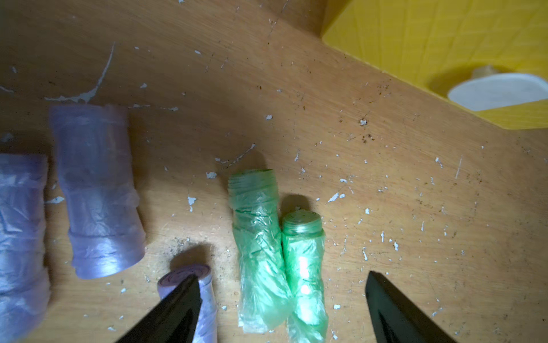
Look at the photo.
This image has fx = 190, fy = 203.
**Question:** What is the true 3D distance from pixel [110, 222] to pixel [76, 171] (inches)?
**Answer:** 1.4 in

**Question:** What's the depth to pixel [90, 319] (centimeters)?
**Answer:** 14.8 cm

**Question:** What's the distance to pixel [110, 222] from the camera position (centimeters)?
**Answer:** 12.4 cm

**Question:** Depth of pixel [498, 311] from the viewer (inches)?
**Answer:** 12.2 in

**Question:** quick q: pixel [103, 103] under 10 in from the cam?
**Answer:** yes

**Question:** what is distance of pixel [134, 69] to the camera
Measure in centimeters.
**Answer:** 14.4 cm

